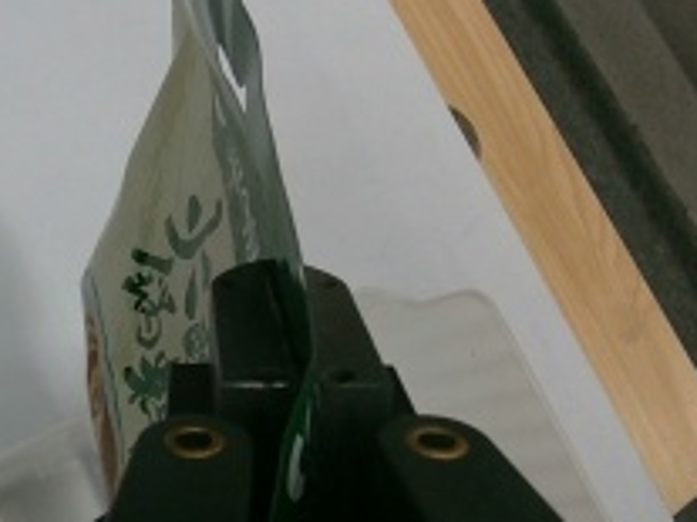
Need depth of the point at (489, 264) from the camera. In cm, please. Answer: Roughly 41.2 cm
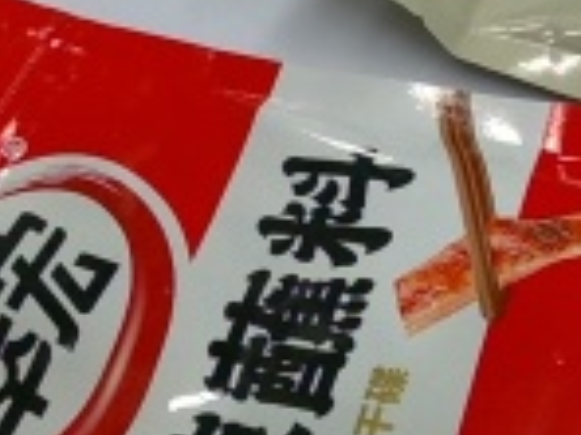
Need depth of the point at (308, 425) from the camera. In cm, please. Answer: Roughly 13.7 cm
